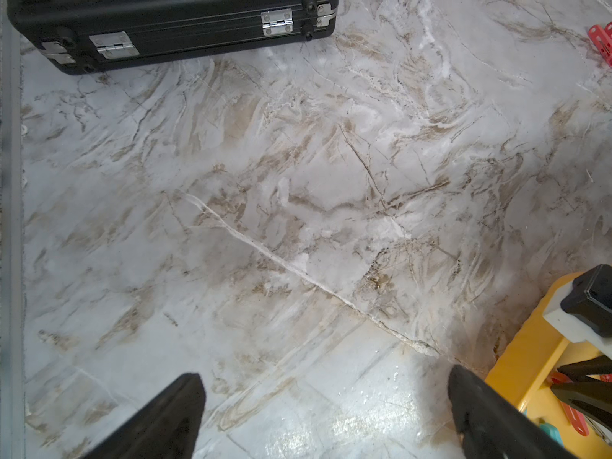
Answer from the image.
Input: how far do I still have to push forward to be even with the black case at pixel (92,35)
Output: 9 inches
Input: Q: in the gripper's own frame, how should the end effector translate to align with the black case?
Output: 8 inches left, 5 inches up
